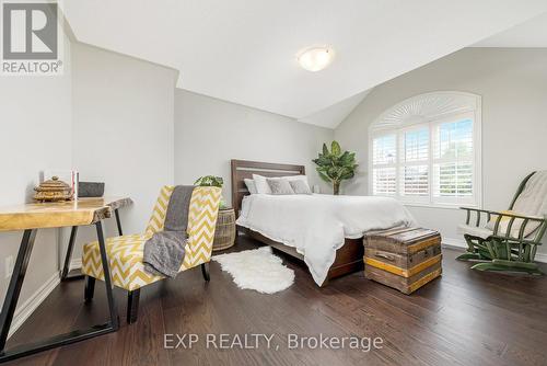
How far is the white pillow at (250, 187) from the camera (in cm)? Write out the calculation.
Opposite edges: (248, 178), (252, 194)
Real span ≈ 29.0 cm
Span in pixels = sqrt((252 - 248)^2 + (194 - 178)^2) = 16 px
Focal length ≈ 220 px
Depth = focal length * real span / span in pixels = 220 * 29.0 / 16 = 398.8 cm
